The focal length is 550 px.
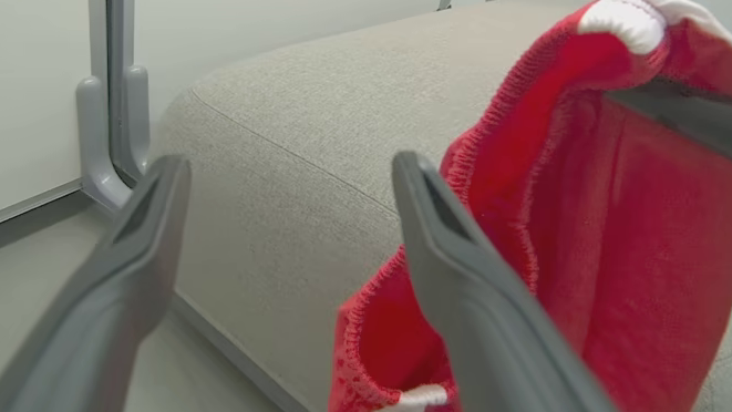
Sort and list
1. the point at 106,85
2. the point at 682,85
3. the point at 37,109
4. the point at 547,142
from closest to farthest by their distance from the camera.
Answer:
1. the point at 682,85
2. the point at 547,142
3. the point at 37,109
4. the point at 106,85

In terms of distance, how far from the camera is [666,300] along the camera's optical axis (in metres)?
0.229

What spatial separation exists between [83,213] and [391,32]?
1.878 feet

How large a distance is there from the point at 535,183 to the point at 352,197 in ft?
0.758

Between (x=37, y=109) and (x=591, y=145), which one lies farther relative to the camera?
(x=37, y=109)

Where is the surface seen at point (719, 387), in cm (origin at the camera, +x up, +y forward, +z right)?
(-10.9, 36.6, 21.5)

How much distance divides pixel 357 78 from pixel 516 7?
582 millimetres

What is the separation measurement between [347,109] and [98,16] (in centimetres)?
42.4

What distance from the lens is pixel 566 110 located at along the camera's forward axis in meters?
0.208

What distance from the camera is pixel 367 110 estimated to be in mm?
509

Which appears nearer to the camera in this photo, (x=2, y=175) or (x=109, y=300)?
(x=109, y=300)

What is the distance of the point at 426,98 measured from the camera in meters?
0.539

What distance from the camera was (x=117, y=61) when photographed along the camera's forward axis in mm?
747

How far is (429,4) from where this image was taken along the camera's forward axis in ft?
4.853

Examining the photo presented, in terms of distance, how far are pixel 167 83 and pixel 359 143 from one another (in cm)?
51.7

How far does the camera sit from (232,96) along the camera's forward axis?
1.728 ft

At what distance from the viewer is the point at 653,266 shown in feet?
0.747

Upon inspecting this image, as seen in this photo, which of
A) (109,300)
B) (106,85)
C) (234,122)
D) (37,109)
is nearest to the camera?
(109,300)

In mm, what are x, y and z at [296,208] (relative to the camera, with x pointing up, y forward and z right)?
(-2, 460, -59)

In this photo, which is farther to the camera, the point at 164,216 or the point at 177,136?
the point at 177,136

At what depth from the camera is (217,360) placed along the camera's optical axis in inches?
27.29

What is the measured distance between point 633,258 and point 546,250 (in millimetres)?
32

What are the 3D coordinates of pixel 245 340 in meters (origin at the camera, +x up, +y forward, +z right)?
(-0.133, 0.553, -0.121)
